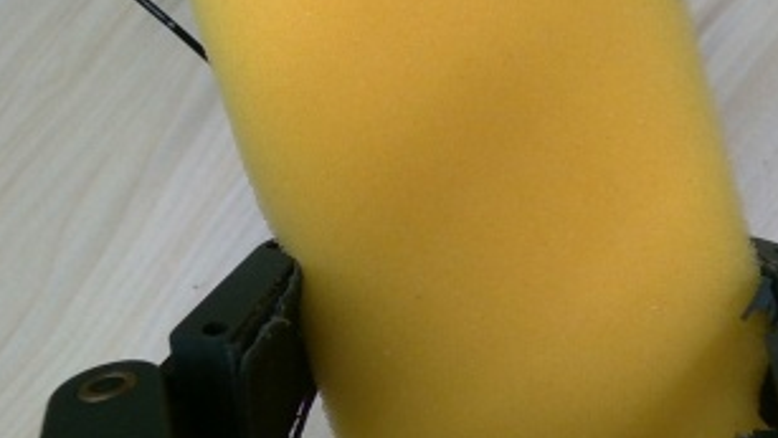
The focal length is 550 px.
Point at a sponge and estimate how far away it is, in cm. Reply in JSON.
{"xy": [465, 92], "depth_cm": 7.8}
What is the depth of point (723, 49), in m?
0.211
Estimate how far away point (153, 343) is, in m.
0.223
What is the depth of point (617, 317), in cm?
7.8
